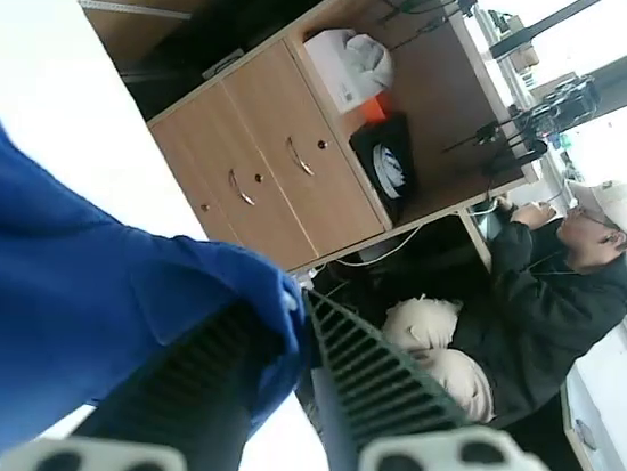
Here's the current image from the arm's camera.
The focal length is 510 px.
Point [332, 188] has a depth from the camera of 1162 mm.
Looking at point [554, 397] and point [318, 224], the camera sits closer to point [318, 224].
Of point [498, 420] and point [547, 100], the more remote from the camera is point [498, 420].
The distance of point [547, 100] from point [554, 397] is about 964 mm.
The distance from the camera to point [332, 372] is 101 mm.
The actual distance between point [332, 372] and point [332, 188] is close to 1070 mm.
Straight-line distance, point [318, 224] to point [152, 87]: 731 mm.
